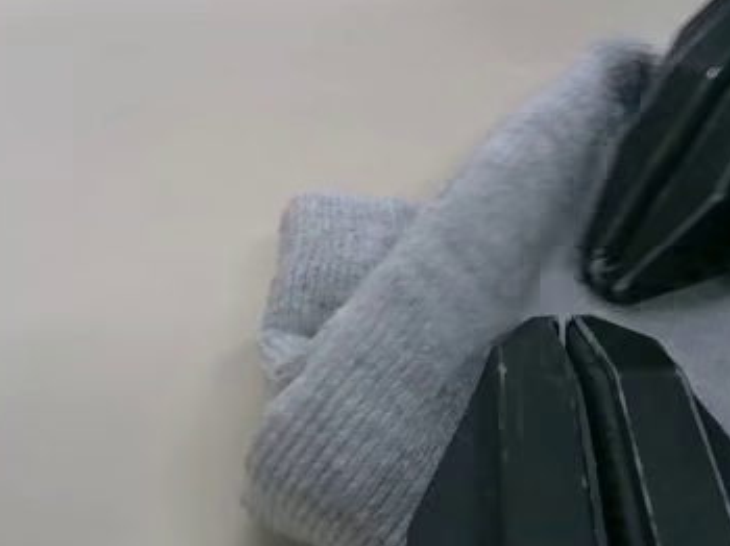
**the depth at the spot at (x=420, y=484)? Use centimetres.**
8.4 centimetres

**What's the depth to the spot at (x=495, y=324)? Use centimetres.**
10.0 centimetres

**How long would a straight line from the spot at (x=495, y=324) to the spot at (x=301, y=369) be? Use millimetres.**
24 millimetres

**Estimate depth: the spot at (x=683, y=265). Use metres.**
0.111 metres

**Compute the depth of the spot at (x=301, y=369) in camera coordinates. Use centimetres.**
10.2 centimetres

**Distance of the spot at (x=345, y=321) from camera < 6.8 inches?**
yes

